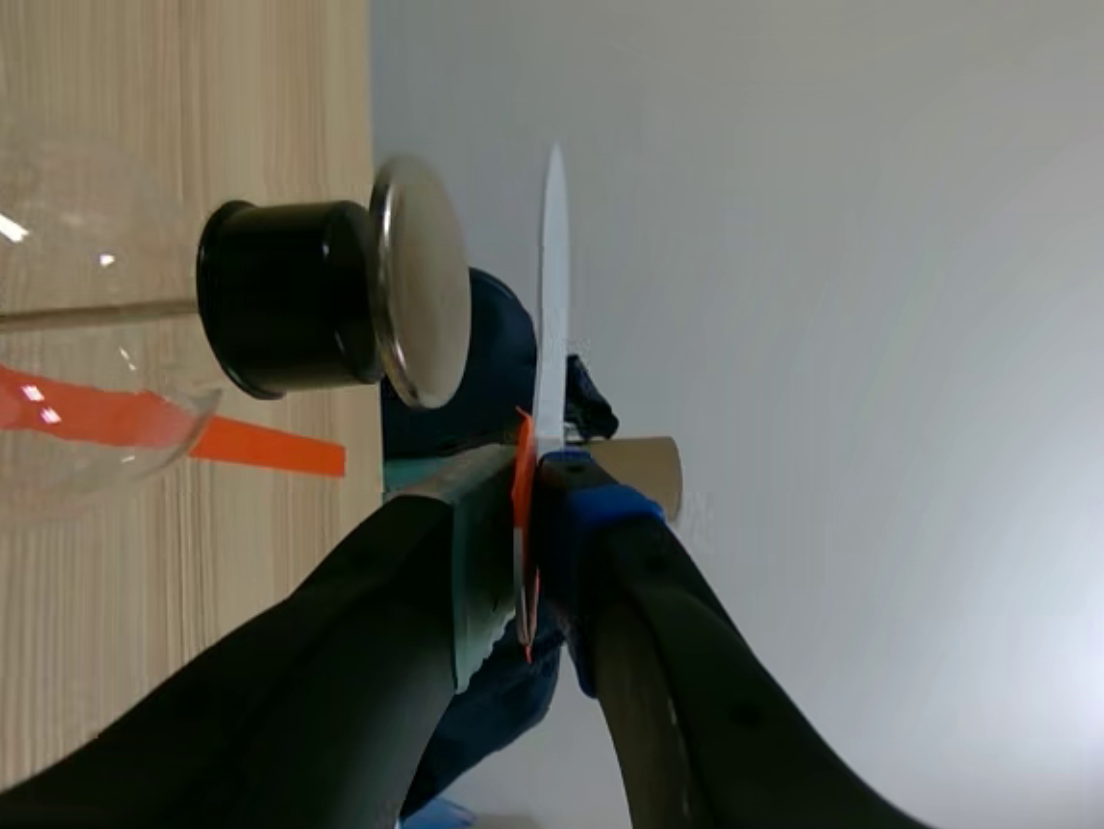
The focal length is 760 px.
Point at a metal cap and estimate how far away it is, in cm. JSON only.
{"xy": [422, 322], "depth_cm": 14.2}
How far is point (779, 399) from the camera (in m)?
1.15
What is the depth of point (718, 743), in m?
0.06
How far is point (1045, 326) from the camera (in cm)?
106.0
